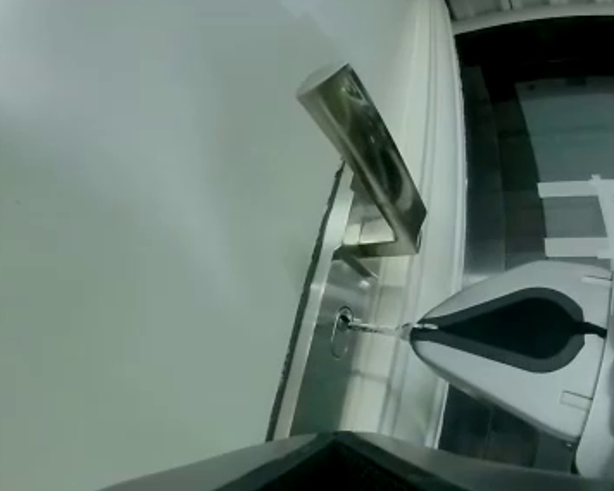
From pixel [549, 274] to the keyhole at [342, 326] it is 13.6 centimeters.
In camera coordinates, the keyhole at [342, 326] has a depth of 17.9 centimeters.
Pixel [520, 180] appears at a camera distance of 59.9 centimeters.
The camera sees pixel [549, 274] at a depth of 10.7 centimeters.
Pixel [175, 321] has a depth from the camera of 11.0 centimeters.
